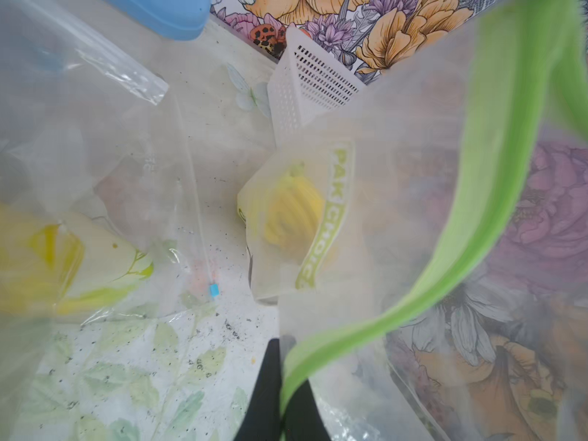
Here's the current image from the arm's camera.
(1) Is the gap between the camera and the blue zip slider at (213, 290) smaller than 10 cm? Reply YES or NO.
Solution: NO
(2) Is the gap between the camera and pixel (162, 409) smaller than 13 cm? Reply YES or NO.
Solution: NO
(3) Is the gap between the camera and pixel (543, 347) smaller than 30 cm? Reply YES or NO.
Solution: NO
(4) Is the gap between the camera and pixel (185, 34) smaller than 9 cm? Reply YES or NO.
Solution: NO
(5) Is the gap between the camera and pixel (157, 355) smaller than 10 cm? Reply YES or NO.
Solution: NO
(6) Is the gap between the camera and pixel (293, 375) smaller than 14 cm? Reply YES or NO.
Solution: YES
